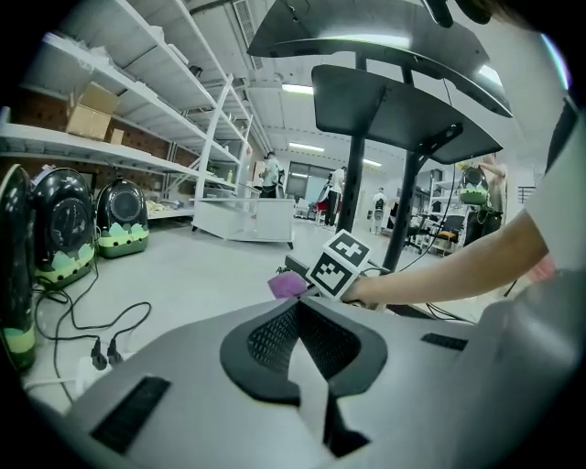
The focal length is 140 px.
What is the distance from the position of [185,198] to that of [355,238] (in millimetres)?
2481

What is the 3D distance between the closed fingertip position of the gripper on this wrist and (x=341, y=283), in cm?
9.6

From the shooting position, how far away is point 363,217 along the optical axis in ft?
17.055

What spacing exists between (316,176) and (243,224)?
4.748m

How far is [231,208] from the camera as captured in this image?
1244mm

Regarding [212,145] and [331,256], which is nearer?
[331,256]

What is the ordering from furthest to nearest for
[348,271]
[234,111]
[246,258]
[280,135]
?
[280,135] > [234,111] > [246,258] > [348,271]

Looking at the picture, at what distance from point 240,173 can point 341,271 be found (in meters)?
2.665

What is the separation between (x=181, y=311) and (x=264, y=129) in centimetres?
516.1

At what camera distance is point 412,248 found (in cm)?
247.5

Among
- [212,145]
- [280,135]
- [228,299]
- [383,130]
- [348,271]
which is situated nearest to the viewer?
[348,271]

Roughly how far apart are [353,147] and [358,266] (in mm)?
392

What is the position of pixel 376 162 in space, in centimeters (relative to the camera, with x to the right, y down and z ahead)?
(303.7, -252.5, 436.8)

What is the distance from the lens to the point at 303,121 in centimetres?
329.1

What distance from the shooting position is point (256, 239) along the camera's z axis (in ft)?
3.768

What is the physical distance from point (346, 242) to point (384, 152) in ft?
17.476

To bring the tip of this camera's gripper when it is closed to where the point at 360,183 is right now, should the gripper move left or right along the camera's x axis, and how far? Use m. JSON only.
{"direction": "right", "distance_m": 0.199}

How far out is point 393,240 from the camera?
41.8cm

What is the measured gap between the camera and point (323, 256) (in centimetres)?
19.6

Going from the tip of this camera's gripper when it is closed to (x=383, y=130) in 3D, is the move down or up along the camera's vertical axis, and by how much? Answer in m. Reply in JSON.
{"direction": "up", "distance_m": 0.339}

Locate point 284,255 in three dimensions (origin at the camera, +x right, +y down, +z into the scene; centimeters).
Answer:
(-7.7, 18.5, 104.4)

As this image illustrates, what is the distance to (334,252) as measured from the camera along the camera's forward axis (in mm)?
191

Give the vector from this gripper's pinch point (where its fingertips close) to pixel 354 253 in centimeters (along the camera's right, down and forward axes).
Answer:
(8.2, -2.0, 8.4)

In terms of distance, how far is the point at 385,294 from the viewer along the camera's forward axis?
0.626ft

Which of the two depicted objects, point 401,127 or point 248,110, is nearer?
point 401,127

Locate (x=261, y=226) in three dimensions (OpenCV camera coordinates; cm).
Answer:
(-27.5, -3.6, 113.8)

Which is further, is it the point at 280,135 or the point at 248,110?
the point at 280,135
